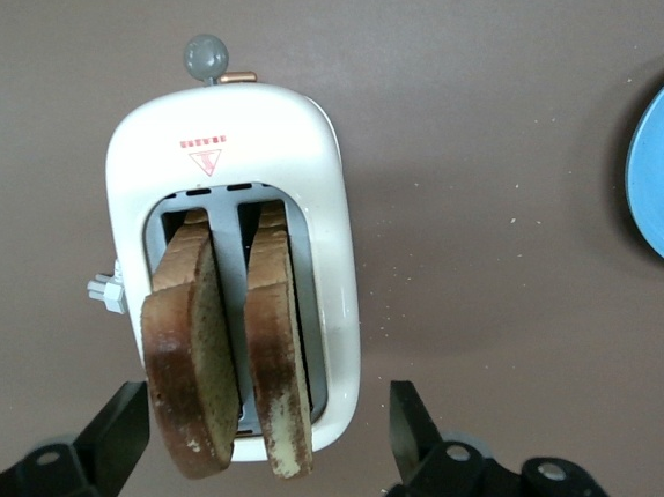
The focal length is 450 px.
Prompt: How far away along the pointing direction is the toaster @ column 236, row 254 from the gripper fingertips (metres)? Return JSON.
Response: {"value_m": 0.08}

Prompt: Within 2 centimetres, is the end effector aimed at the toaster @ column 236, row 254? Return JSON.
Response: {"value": false}

